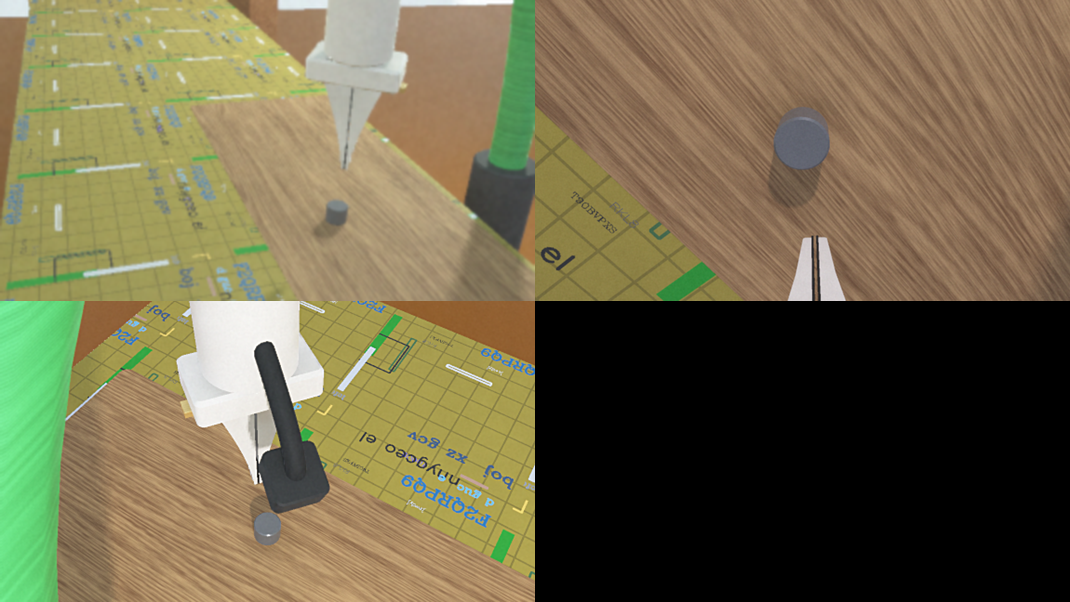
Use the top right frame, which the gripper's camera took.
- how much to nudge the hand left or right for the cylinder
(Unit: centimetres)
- Should be 0.5 centimeters left.
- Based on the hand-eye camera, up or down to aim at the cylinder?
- Camera frame says up.
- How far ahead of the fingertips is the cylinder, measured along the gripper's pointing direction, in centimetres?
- About 5.9 centimeters along the axis.
